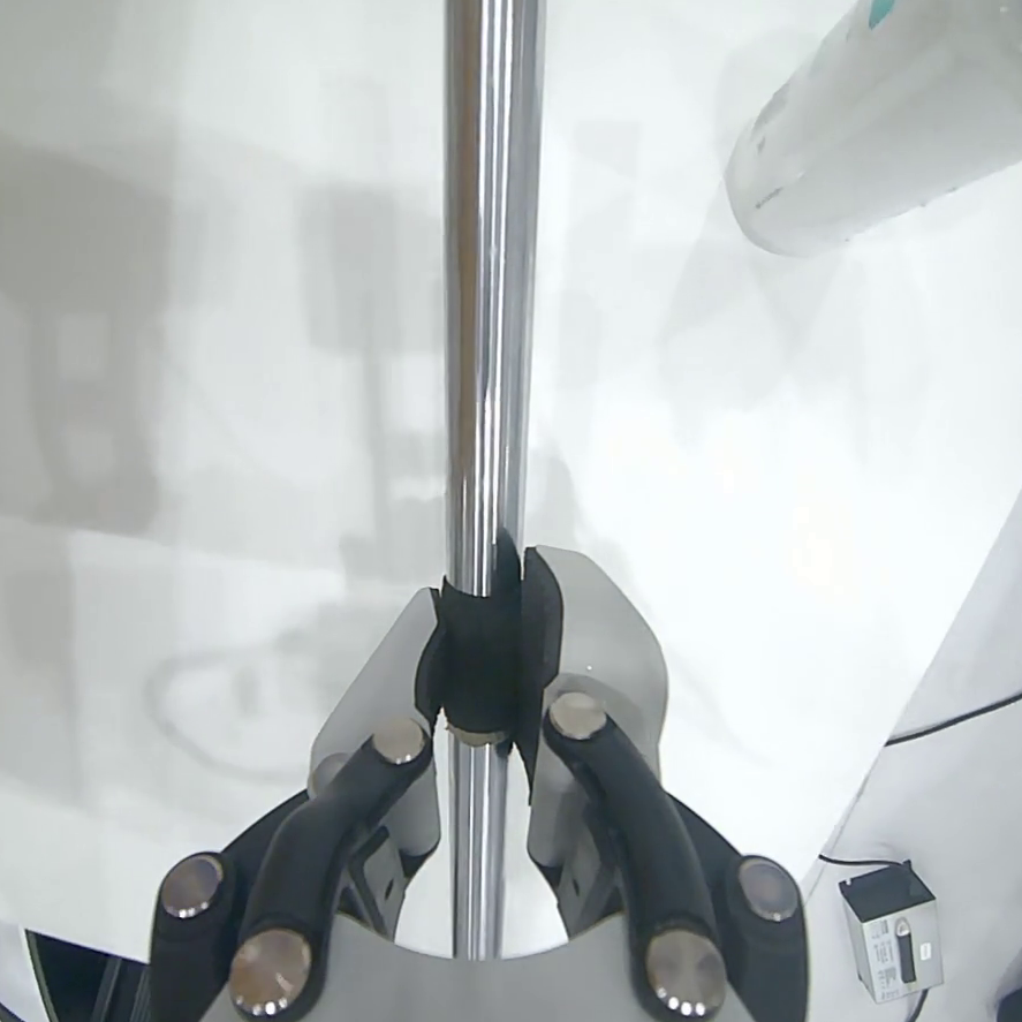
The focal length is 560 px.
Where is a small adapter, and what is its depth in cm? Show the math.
Location: (891, 951)
Edges: (851, 940), (937, 921)
Size in pixels = √((937 - 851)² + (940 - 921)²) = 88 px
Real size ≈ 13.9 cm
Depth = focal length · real size / size in pixels = 560 · 13.9 / 88 = 88.5 cm
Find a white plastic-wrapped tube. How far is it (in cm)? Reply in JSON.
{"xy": [937, 99], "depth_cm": 7.5}
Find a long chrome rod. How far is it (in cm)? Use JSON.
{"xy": [487, 302], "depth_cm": 9.5}
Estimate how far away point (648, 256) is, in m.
0.156
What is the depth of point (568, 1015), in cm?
5.6
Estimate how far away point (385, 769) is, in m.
0.081
